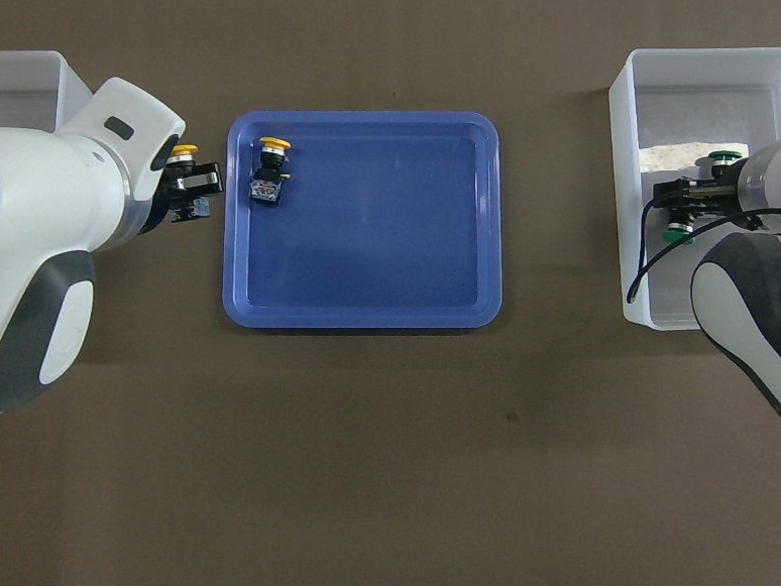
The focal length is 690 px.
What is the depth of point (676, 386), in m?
0.857
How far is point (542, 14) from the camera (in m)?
0.924
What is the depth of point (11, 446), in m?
0.825
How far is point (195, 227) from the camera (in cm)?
87.9
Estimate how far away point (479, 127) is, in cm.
87.9
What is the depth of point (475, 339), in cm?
85.9
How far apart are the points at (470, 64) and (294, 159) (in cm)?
26.4
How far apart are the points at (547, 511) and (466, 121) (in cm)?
49.0
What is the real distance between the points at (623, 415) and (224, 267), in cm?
52.5
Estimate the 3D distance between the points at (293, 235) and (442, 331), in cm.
22.3
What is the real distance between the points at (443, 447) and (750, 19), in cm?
69.3
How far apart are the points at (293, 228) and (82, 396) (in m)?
0.325
